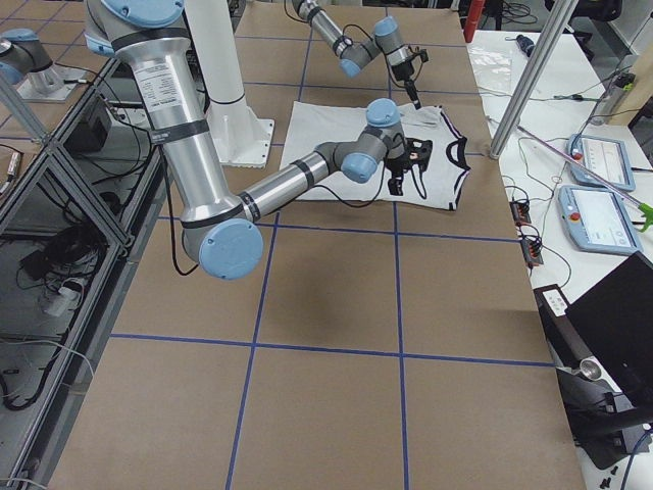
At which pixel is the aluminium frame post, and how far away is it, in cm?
(542, 61), 111.7 cm
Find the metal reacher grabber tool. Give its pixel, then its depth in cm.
(645, 210), 133.8 cm
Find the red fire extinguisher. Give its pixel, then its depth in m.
(472, 15), 2.030 m
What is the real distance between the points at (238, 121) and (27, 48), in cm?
100.8
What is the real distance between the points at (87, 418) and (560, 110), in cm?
217.2
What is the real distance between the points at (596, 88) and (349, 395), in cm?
196.5
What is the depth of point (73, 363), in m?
1.800
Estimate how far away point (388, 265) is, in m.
1.167
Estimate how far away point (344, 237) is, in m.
1.230
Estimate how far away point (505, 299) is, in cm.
110.4
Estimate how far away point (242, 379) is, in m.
0.975
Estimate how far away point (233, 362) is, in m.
0.999
